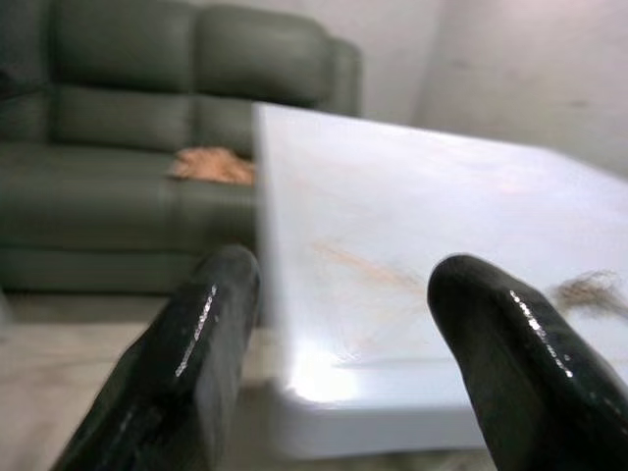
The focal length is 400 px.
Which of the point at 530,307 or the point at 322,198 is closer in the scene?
the point at 530,307

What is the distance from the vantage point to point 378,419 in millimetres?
219

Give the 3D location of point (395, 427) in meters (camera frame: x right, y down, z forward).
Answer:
(0.043, 0.109, 0.224)

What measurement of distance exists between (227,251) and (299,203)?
34.3 centimetres

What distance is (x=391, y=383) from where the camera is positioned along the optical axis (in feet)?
0.745

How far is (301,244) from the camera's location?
35.3 cm

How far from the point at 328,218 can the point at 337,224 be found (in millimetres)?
14

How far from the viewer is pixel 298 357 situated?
0.760ft

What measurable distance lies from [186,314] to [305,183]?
17.19 inches

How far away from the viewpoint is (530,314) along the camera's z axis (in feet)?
0.227

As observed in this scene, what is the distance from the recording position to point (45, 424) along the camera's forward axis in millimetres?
885

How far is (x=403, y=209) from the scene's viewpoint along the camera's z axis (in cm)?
47.6

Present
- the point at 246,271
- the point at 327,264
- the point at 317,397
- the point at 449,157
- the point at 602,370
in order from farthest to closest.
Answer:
the point at 449,157
the point at 327,264
the point at 317,397
the point at 246,271
the point at 602,370

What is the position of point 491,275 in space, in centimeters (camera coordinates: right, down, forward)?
(3.5, 0.9, 8.2)

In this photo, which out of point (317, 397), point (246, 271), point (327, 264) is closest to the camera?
point (246, 271)

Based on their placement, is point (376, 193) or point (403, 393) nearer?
point (403, 393)

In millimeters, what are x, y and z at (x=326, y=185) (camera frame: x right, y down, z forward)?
(9, -59, 504)

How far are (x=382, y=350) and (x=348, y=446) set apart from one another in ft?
0.190

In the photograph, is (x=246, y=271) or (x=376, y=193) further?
(x=376, y=193)

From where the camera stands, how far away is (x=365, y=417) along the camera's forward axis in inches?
8.54

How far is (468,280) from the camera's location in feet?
0.278

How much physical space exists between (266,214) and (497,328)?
1.144ft

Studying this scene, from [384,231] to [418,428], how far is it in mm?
216
